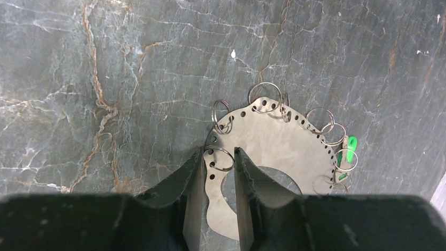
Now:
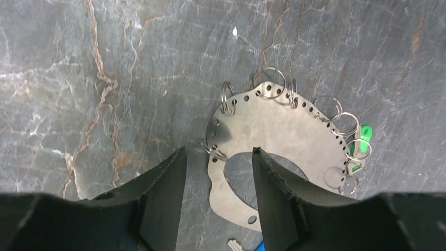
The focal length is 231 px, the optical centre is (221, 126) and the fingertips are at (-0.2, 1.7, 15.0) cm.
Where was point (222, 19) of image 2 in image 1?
[221, 42]
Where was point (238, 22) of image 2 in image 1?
[236, 44]
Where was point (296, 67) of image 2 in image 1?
[290, 85]
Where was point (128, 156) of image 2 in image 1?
[128, 184]
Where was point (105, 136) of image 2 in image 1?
[104, 165]
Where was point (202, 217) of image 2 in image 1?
[202, 238]
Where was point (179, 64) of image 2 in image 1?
[179, 88]
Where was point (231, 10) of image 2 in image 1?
[230, 34]
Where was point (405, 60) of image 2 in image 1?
[384, 74]
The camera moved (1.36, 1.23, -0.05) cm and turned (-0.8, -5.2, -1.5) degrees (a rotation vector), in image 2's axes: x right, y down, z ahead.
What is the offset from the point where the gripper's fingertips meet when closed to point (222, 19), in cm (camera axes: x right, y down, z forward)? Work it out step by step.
In image 1: (221, 42)
Lens distortion: small
With the camera's turn undone = (221, 42) rotated by (0.8, 5.2, 1.5) degrees = (244, 38)
Shift in x = 244 - 222 = 22 px
Pixels from centre = 244 - 221 = 23 px
Depth = (focal length · move right - pixels from centre · move ahead) / shift = (231 · 1.36 - 23 · (-0.05)) / 22 = (314.16 - (-1.15)) / 22 = 315.31 / 22 = 14.3 cm
Right of the camera = (x - centre x) · depth / focal length = (222 - 221) · 14.3 / 231 = 0.1 cm
Down from the camera = (y - centre y) · depth / focal length = (19 - 126) · 14.3 / 231 = -6.6 cm
From the fingertips = (right, down, depth) - fingertips = (0.1, -6.6, 14.3) - (-0.2, 1.7, 15.0) = (0.3, -8.3, -0.7) cm
Between the fingers? no
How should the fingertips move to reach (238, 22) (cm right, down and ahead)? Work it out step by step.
In image 1: (236, 44)
Lens distortion: small
With the camera's turn undone = (236, 44) rotated by (0.8, 5.2, 1.5) degrees = (260, 40)
Shift in x = 260 - 238 = 22 px
Pixels from centre = 260 - 221 = 39 px
Depth = (focal length · move right - pixels from centre · move ahead) / shift = (231 · 1.36 - 39 · (-0.05)) / 22 = (314.16 - (-1.95)) / 22 = 316.11 / 22 = 14.4 cm
Right of the camera = (x - centre x) · depth / focal length = (238 - 221) · 14.4 / 231 = 1.1 cm
Down from the camera = (y - centre y) · depth / focal length = (22 - 126) · 14.4 / 231 = -6.5 cm
From the fingertips = (right, down, depth) - fingertips = (1.1, -6.5, 14.4) - (-0.2, 1.7, 15.0) = (1.3, -8.2, -0.6) cm
Between the fingers? no
